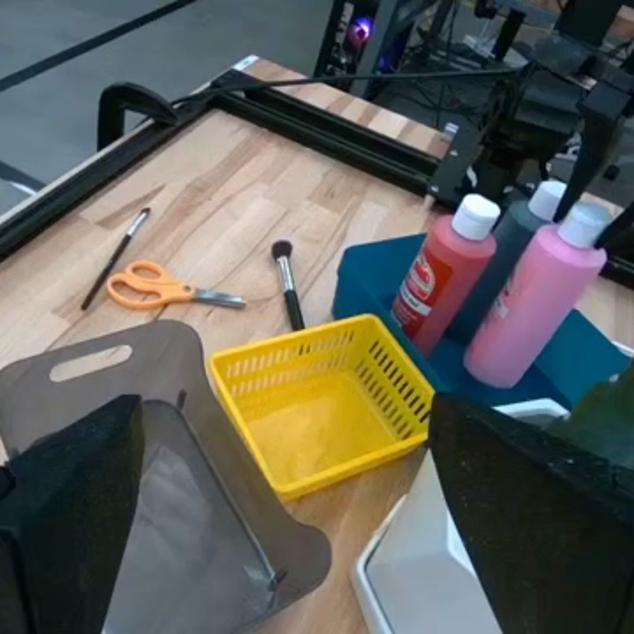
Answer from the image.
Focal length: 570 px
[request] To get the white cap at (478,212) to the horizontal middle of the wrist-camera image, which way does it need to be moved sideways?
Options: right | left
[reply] left
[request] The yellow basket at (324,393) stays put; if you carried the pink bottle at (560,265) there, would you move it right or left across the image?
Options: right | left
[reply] left
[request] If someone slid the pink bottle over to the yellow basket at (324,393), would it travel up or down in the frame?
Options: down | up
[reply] down
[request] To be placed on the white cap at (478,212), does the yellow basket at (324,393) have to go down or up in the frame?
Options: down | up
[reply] up
